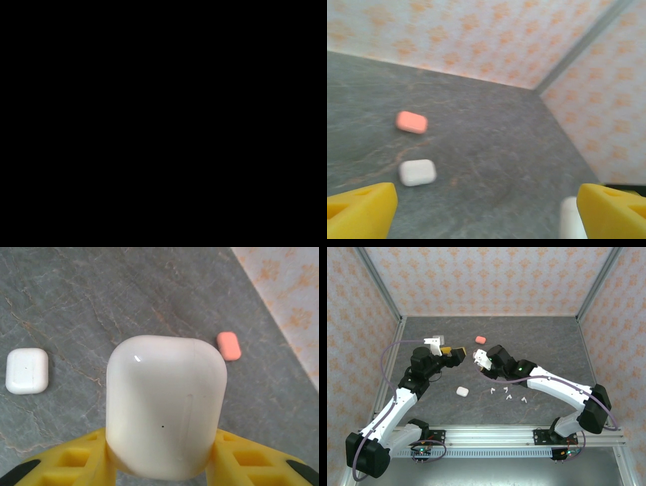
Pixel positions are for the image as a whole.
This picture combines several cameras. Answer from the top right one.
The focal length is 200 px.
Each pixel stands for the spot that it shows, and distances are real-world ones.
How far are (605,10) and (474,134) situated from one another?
0.67 meters

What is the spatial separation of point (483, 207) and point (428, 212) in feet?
0.36

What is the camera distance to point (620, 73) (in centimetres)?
69.3

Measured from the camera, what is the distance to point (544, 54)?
2.543 ft

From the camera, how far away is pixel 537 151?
1.975 feet

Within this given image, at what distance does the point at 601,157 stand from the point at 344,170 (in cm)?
79.0

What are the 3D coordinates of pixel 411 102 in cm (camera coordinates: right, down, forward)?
(-17.1, -4.1, 45.7)

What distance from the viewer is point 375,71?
1.507ft

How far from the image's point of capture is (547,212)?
460mm

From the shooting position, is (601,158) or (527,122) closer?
(527,122)

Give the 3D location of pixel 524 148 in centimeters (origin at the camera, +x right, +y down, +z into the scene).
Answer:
(11.6, 8.5, 57.0)

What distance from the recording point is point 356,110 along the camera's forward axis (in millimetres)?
370

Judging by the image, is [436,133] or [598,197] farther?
[436,133]

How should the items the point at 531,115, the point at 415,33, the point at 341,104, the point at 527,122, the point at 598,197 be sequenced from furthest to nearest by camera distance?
the point at 531,115 > the point at 527,122 > the point at 415,33 > the point at 341,104 > the point at 598,197

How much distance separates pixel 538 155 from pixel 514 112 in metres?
0.17

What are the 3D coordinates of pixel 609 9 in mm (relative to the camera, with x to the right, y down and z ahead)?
(450, -398, 700)

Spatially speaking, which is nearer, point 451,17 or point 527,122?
point 451,17

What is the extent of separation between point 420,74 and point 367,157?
0.29m

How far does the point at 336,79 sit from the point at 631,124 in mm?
853

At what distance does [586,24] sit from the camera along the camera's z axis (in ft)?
2.37

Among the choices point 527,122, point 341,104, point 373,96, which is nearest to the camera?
point 341,104

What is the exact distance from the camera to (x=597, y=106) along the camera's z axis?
74.7 centimetres

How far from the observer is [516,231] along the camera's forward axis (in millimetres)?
385
